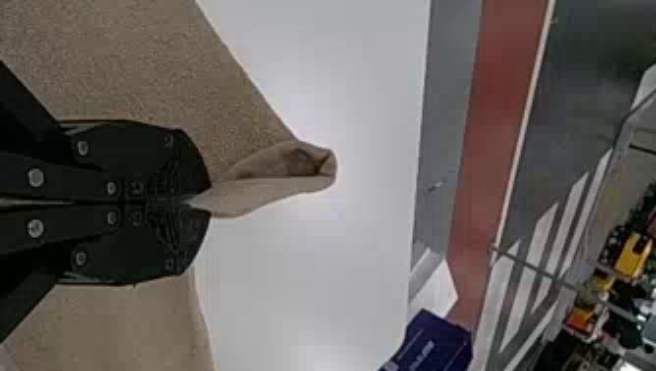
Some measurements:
Is the surface at [354, 224] or the surface at [635, 154] the nearer one?
surface at [354, 224]
How far off is the surface at [635, 154] from the surface at [474, 22]? Use feet. Just the number.
21.4
quick check: the surface at [537, 89] or the surface at [590, 193] closer to cam?
surface at [537, 89]
Along the viewing direction, how far away is the surface at [594, 114]? Use feet. Just the number.
14.4
If I drew a straight line from the surface at [354, 224] to the surface at [537, 89], how long would it be? Use feet. Just the number.
9.9
